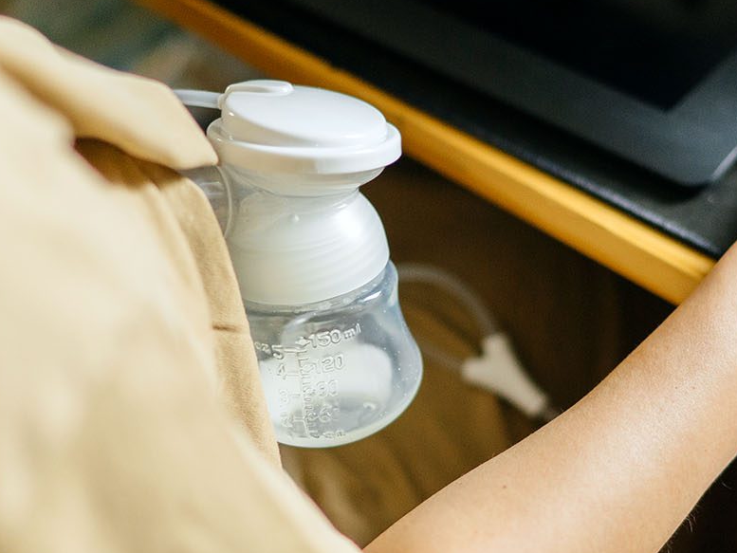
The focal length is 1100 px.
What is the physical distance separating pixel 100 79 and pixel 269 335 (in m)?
0.24

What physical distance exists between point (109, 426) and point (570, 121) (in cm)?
44

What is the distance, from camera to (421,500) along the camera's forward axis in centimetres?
69

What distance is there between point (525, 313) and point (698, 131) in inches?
7.4

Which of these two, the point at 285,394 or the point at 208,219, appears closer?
the point at 208,219

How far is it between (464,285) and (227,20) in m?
0.25

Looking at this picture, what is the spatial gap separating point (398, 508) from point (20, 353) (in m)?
0.42

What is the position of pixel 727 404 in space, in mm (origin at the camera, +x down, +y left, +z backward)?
(63, -176, -532)

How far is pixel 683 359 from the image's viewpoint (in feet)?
1.77

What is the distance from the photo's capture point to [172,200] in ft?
1.38

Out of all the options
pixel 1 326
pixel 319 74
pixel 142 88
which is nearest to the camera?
pixel 1 326

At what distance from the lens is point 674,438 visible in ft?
1.69

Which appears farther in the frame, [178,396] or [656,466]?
[656,466]

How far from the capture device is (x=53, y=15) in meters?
1.22

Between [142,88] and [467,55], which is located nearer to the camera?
[142,88]

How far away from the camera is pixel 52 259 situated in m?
0.30

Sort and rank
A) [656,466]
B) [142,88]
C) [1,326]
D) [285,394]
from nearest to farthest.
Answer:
[1,326]
[142,88]
[656,466]
[285,394]

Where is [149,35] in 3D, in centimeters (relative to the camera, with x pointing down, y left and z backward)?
(-27, 24, -125)

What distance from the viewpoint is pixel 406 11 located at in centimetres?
75

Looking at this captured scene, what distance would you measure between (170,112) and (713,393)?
293 mm

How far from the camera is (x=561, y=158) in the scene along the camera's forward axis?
67cm

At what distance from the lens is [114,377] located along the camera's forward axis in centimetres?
31

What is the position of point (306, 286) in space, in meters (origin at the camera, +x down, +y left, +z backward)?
(0.00, 0.03, -0.55)
